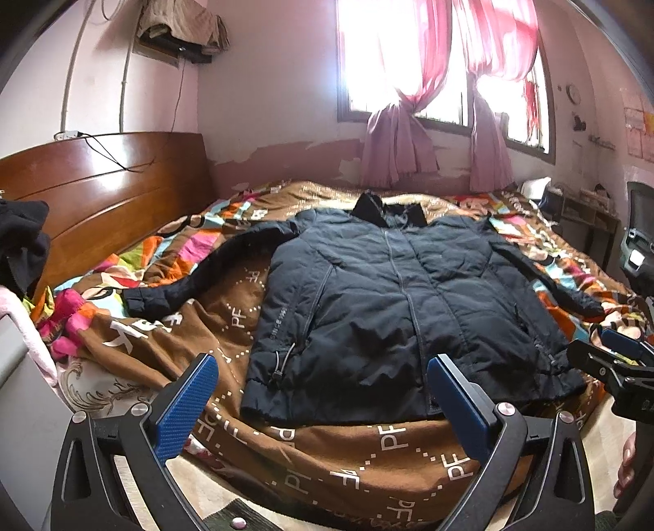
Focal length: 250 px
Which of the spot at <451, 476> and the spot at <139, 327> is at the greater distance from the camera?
spot at <139, 327>
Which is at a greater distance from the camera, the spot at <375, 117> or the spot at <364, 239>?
spot at <375, 117>
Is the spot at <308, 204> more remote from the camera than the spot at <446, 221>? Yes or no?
yes
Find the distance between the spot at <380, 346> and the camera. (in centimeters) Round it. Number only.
28
